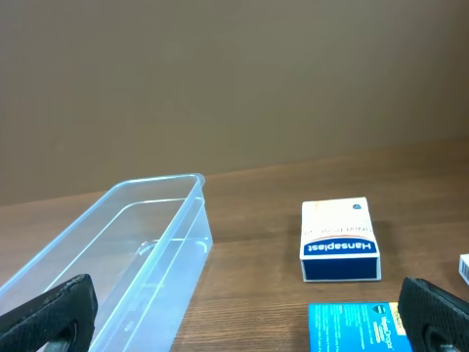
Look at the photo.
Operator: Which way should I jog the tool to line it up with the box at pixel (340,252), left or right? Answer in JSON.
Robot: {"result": "right"}
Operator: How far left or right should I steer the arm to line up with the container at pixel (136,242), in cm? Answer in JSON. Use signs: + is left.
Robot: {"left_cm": 17.0}
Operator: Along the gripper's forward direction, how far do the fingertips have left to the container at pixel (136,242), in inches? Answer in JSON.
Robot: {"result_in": 11.4}
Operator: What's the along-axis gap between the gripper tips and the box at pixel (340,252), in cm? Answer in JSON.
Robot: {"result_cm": 18.8}
